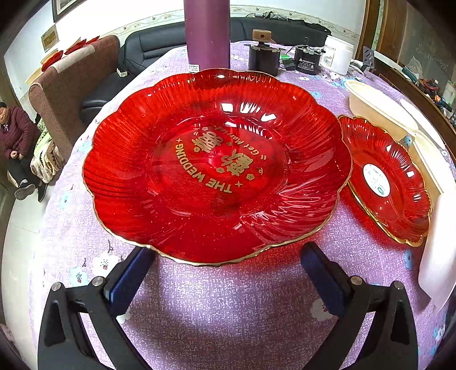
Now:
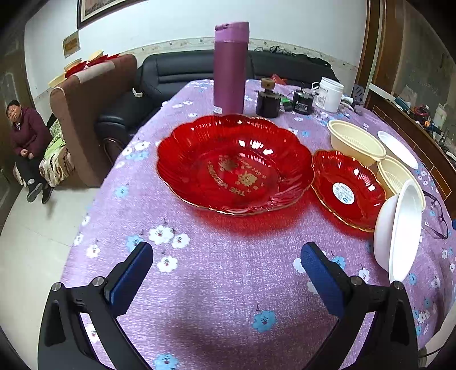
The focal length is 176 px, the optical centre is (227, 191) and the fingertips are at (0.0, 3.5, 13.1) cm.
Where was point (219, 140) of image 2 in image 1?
[193, 106]
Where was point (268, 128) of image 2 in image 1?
[267, 82]
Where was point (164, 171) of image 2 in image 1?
[103, 163]
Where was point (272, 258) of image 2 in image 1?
[277, 305]
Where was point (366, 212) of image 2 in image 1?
[405, 209]
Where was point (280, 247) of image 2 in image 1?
[292, 283]
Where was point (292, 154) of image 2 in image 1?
[308, 119]
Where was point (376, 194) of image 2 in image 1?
[415, 182]
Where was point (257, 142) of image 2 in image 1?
[251, 105]
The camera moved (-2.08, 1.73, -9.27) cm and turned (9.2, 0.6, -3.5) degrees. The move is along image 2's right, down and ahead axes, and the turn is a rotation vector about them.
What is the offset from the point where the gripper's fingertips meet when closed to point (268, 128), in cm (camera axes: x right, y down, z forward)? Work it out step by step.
Match in image 1: (267, 82)
Lens distortion: too large to triangulate
Depth ~ 26.4 cm
Right of the camera ~ 6.6 cm
Down from the camera ~ -10.1 cm
From the fingertips = (right, down, depth) - fingertips = (6.6, -10.1, 26.4) - (0.0, 3.5, 13.1) = (6.6, -13.6, 13.3) cm
Between the fingers? no
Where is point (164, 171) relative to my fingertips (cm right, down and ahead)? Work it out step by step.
Match in image 1: (103, 163)
Lens distortion: too large to triangulate
Depth ~ 20.0 cm
Right of the camera ~ -7.5 cm
Down from the camera ~ -2.5 cm
From the fingertips = (right, down, depth) - fingertips = (-7.5, -2.5, 20.0) - (0.0, 3.5, 13.1) = (-7.5, -6.0, 6.9) cm
Between the fingers? no
